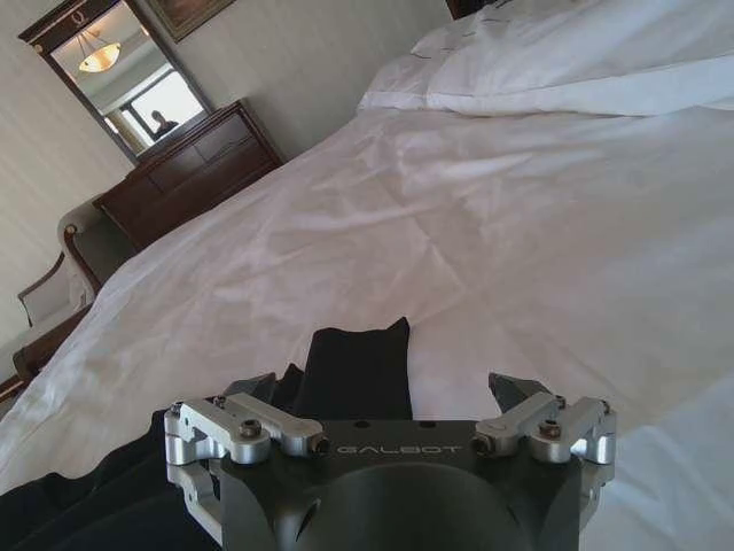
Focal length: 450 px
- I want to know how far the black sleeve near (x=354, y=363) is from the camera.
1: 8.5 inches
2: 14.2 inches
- 2: 14.2 inches
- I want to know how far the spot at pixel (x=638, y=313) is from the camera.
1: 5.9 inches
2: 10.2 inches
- 2: 10.2 inches
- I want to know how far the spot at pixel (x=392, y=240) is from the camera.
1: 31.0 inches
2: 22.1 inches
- 2: 22.1 inches
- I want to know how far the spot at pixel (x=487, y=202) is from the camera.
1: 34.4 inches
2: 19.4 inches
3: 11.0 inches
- 2: 19.4 inches
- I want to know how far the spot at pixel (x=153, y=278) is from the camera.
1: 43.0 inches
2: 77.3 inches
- 1: 43.0 inches
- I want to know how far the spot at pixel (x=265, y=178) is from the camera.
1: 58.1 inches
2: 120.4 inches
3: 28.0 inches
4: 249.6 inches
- 1: 58.1 inches
